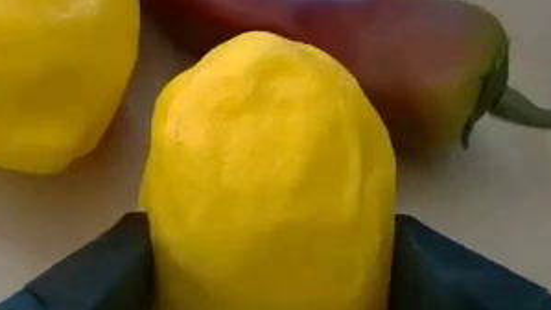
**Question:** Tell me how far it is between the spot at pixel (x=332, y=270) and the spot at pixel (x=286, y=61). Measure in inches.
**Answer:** ~1.3 inches.

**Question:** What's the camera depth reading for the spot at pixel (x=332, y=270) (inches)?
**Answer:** ~3.6 inches.

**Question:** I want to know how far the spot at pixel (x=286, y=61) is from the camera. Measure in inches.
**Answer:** ~3.8 inches.

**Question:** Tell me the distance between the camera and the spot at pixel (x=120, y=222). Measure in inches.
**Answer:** ~3.8 inches.

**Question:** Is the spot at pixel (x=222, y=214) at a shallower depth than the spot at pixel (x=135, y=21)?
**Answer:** Yes.

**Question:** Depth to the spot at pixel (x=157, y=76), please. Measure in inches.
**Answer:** ~5.9 inches.

